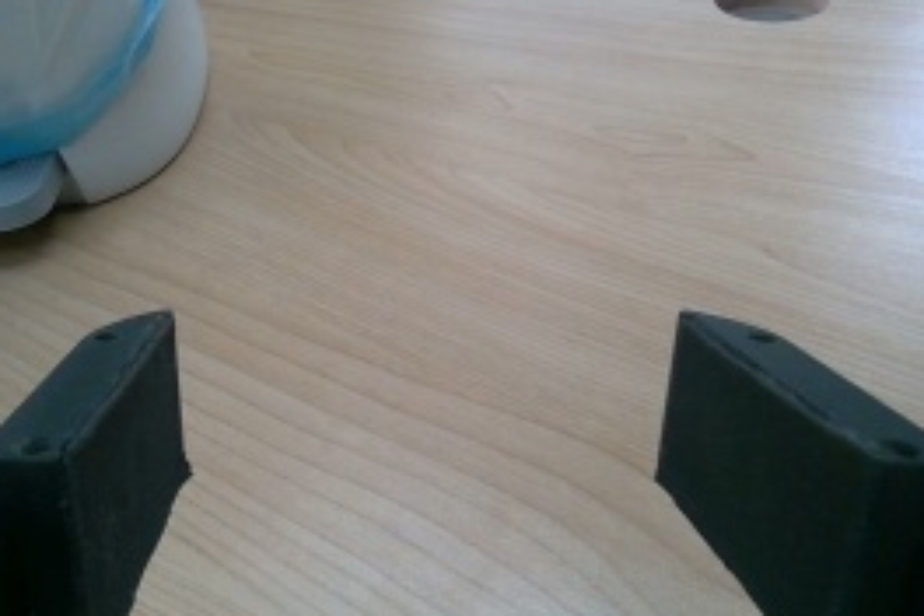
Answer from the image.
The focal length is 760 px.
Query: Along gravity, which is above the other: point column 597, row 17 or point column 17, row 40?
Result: Point column 17, row 40.
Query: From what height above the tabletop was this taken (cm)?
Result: 17.9 centimetres.
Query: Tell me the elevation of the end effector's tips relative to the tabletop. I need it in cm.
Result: 9.4 centimetres.
